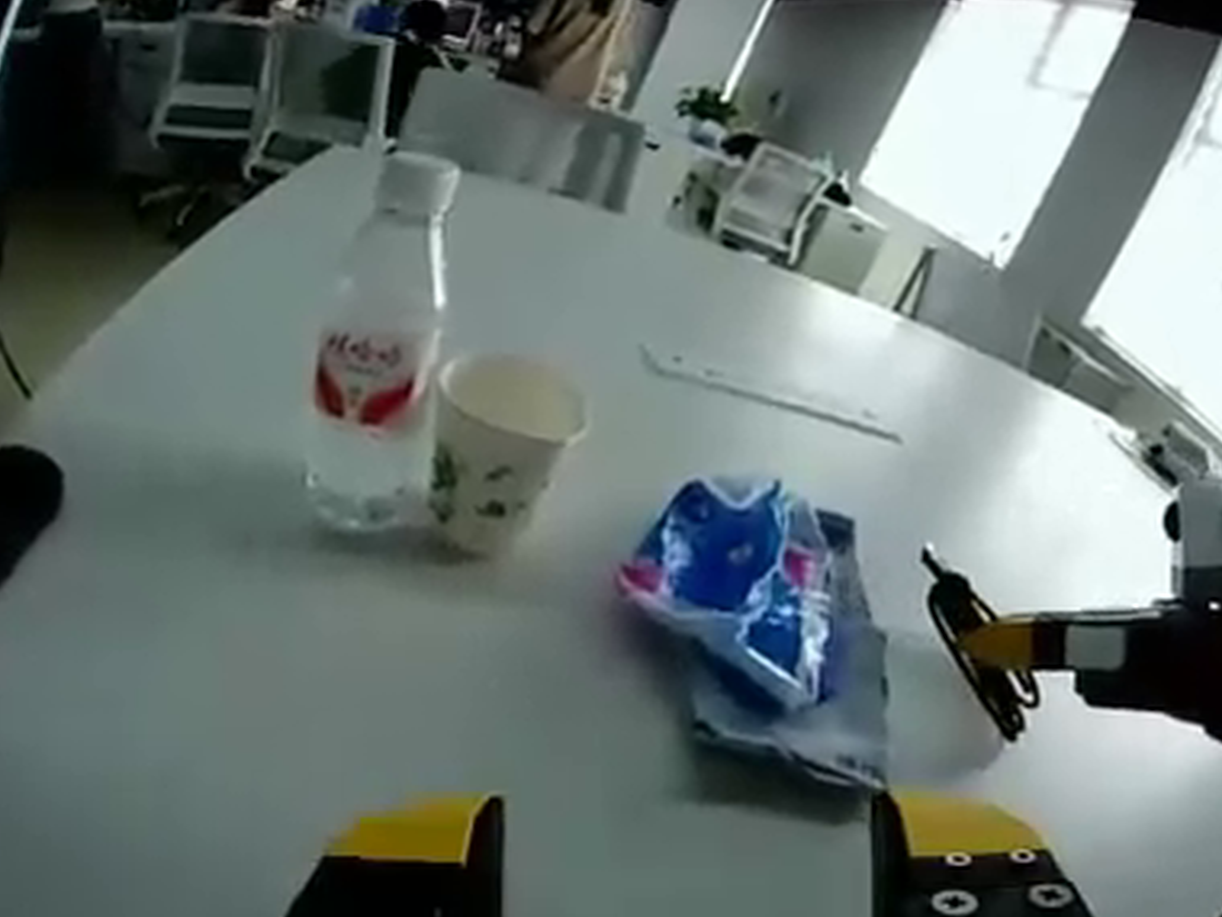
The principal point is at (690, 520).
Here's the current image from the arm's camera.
(1) What is the camera-relative position of the long pale strip, in centimeters, with the axes x right, y down, z forward?
Solution: 7.5, -10.9, 65.1
(2) position of the paper cup wrt camera, x right, y down, z forward, units centimeters?
Solution: -7.9, -2.4, 28.0
(3) I need the 3D location of the blue packet in the camera's coordinate frame (x right, y down, z forward). What is it in centimeters?
Solution: 3.0, 3.8, 33.4
